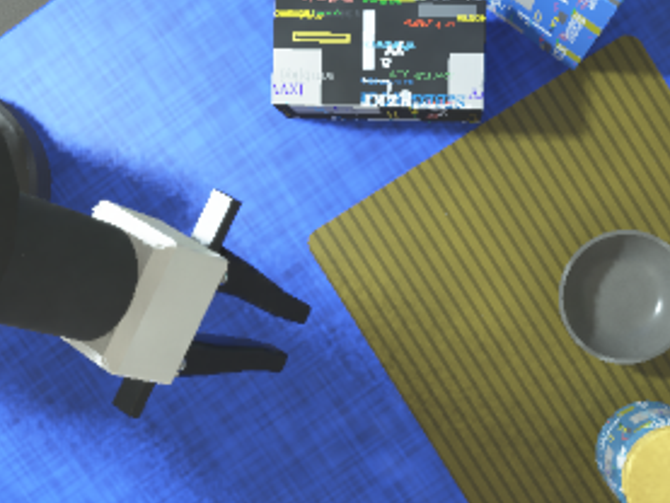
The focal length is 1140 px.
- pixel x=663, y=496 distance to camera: 0.654 metres.
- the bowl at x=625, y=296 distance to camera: 0.763 metres.
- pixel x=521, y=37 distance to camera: 0.775 metres.
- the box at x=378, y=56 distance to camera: 0.715 metres.
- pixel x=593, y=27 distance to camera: 0.639 metres.
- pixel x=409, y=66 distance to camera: 0.713 metres.
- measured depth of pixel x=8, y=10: 1.221 metres.
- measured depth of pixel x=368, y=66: 0.715 metres.
